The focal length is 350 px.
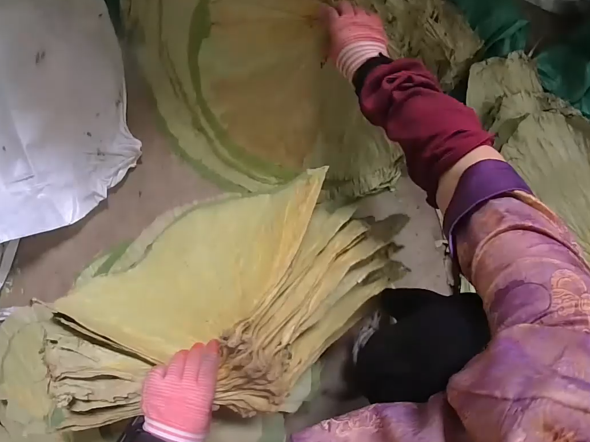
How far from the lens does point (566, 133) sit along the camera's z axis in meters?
0.598

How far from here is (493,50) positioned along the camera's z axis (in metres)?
0.598

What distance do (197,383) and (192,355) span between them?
37 millimetres

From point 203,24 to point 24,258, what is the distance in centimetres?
61.9

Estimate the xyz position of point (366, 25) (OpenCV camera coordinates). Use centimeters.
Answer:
(10.9, -26.9, 43.1)

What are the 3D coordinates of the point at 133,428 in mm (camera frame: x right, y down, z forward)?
(-182, 256, 338)

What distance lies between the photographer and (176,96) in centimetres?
61.4

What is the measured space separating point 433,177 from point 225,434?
48.1 cm

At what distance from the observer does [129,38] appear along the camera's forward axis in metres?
0.589

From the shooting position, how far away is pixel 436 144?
1.061 feet

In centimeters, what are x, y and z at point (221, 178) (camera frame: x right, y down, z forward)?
(-13.5, -7.9, 63.6)

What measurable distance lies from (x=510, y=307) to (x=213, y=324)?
1.178 feet

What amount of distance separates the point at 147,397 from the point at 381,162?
1.724ft

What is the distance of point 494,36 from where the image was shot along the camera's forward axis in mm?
601

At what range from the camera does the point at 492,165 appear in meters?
0.288

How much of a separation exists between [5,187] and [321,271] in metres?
0.628

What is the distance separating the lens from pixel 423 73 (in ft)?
1.232

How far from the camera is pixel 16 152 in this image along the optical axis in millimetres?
543
